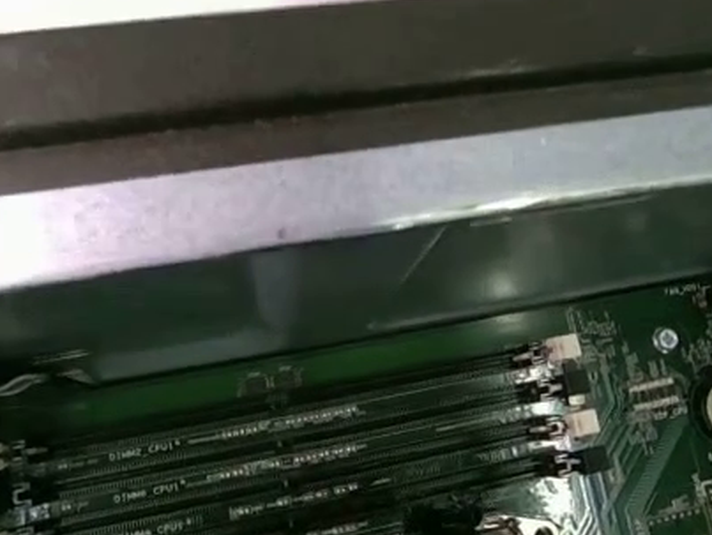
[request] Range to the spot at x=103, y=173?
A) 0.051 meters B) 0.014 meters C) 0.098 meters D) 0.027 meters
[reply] A) 0.051 meters
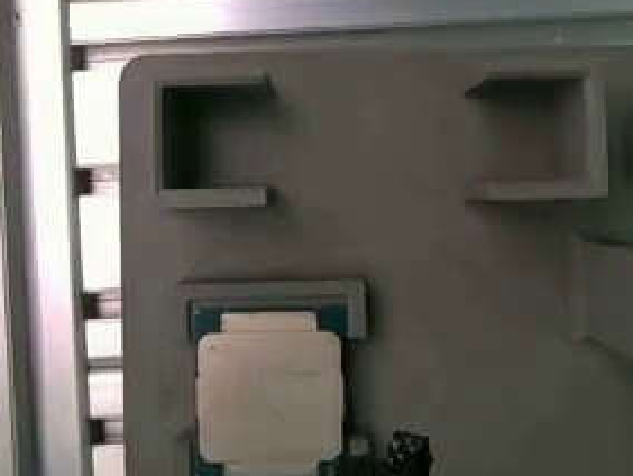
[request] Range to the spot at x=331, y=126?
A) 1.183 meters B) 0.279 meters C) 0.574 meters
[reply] B) 0.279 meters
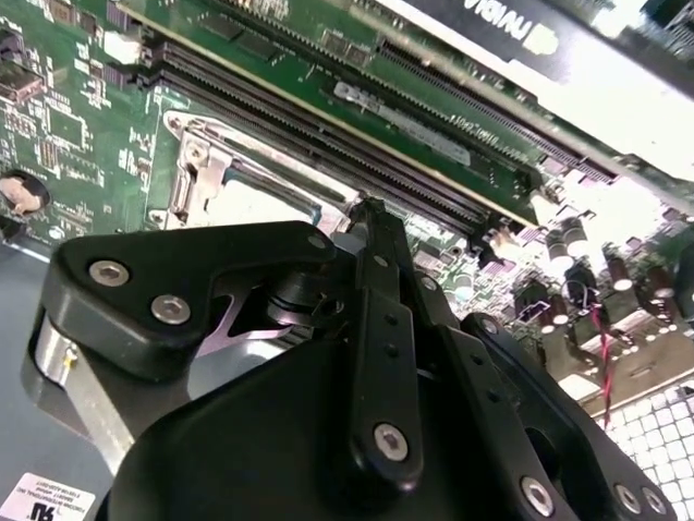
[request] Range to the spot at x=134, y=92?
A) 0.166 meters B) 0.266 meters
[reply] A) 0.166 meters
